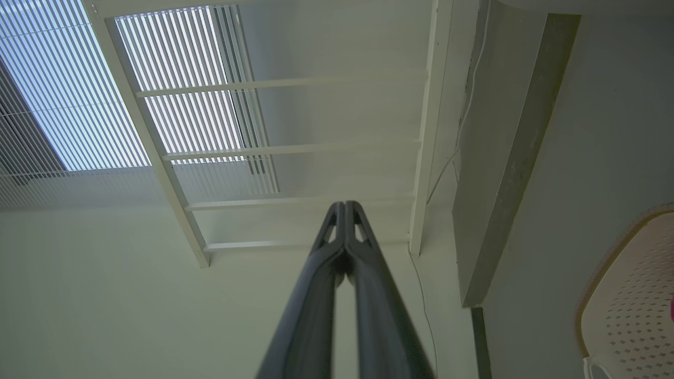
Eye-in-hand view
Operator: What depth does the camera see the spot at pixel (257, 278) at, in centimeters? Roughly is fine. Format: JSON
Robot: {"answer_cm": 103}
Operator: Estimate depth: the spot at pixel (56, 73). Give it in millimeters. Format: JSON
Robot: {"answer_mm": 906}
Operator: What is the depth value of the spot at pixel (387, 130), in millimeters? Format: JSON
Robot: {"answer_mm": 1011}
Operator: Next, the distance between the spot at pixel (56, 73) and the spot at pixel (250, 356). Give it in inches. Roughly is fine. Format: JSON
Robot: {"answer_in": 51}
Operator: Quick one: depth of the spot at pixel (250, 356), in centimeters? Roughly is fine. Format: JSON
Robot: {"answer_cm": 94}
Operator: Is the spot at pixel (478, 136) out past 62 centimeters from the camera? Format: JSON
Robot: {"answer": true}
